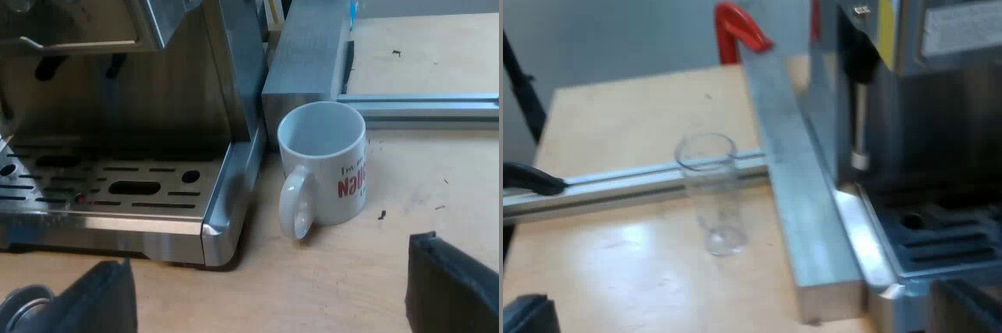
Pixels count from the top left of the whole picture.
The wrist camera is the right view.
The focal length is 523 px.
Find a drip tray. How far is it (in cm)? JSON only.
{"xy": [946, 238], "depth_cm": 42.5}
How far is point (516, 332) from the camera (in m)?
0.097
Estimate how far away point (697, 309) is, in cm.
47.2
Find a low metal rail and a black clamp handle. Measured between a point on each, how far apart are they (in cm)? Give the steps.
Low metal rail: at (604, 190), depth ≈ 56.5 cm
Black clamp handle: at (526, 177), depth ≈ 56.4 cm
Gap across the image ≈ 8.3 cm
Depth gap = 56.5 - 56.4 = 0.1 cm
Distance = √(gap across the image² + depth gap²) = √(8.3² + 0.1²) = 8.3 cm
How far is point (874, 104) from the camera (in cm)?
43.0
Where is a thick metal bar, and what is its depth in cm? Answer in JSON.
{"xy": [799, 202], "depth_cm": 48.2}
